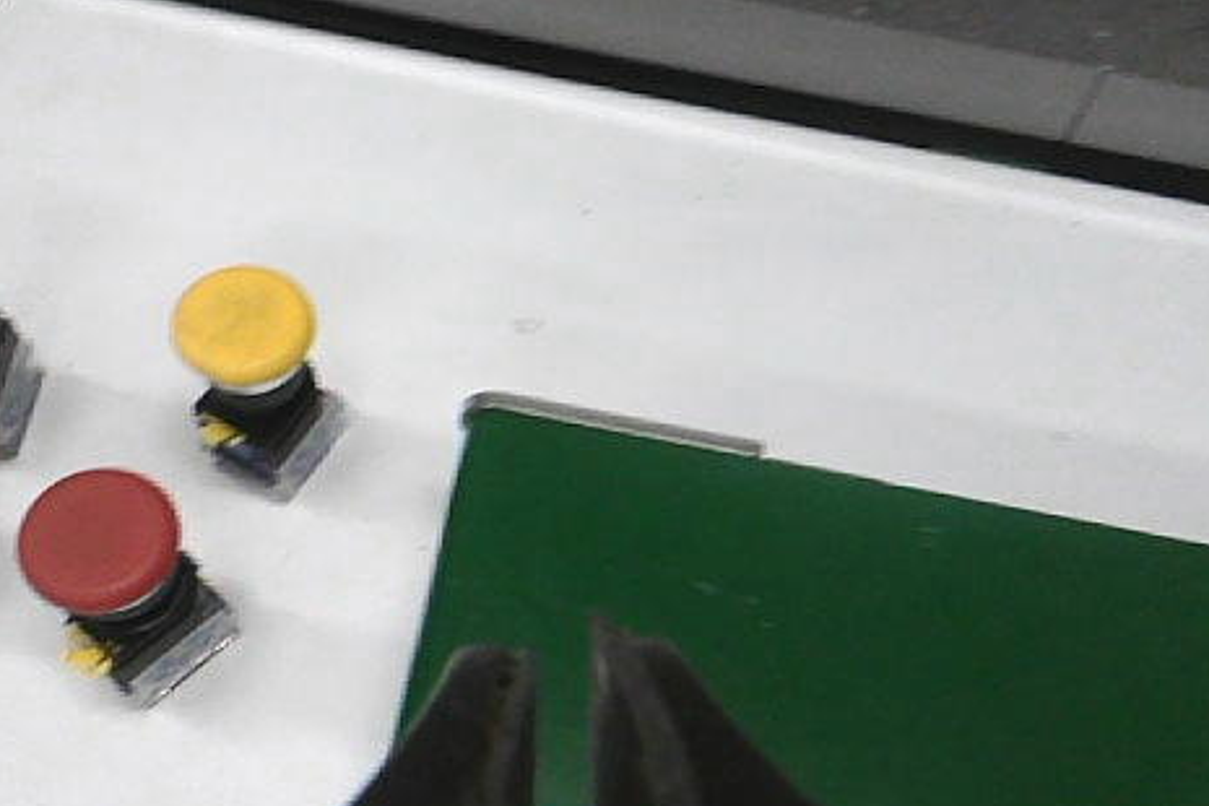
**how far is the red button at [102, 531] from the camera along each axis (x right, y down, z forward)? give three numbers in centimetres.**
-11.0, 2.4, 31.0

